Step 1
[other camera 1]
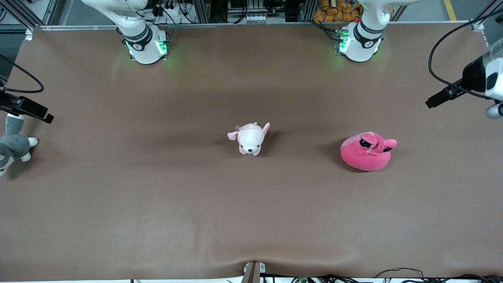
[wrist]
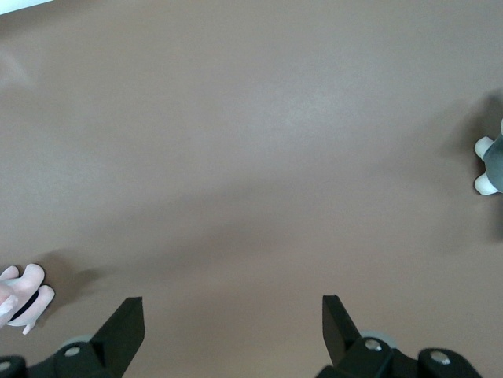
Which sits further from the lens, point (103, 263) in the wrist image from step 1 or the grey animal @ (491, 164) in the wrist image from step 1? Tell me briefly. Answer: Farther: point (103, 263) in the wrist image from step 1
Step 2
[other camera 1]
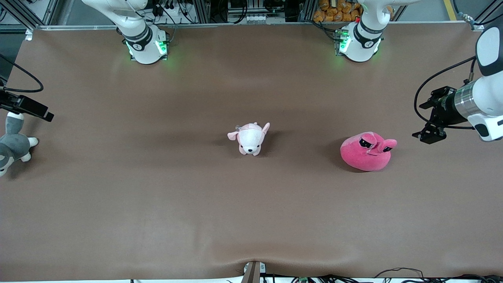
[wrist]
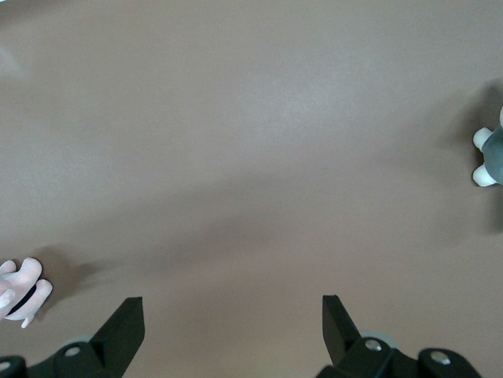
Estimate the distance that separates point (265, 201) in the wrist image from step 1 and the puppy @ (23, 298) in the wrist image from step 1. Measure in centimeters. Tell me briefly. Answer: Somewhere around 51.1 centimeters.
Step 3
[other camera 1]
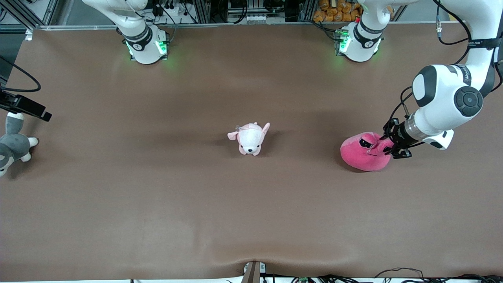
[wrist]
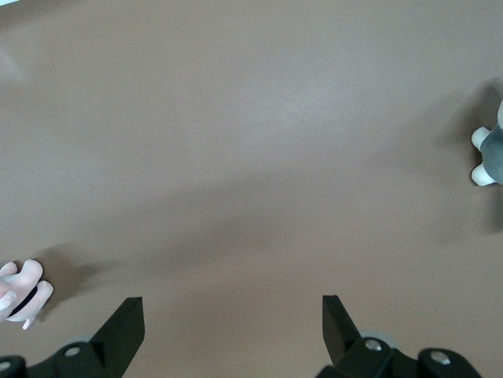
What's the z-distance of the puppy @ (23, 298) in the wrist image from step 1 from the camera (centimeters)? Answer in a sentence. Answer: The depth is 58.9 centimeters.
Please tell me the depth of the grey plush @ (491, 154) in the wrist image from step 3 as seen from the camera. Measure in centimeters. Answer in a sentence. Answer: The camera is 53.5 centimeters from the grey plush @ (491, 154) in the wrist image from step 3.
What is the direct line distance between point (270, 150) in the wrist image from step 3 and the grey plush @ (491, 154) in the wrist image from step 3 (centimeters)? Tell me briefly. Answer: Looks like 39.5 centimeters.
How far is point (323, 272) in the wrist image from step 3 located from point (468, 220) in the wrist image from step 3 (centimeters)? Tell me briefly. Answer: About 31.0 centimeters, straight-line.
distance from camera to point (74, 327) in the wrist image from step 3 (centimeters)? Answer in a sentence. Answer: It's 68.5 centimeters away.
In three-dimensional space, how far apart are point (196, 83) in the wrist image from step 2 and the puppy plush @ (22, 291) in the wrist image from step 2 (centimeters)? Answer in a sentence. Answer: It comes to 53.1 centimeters.
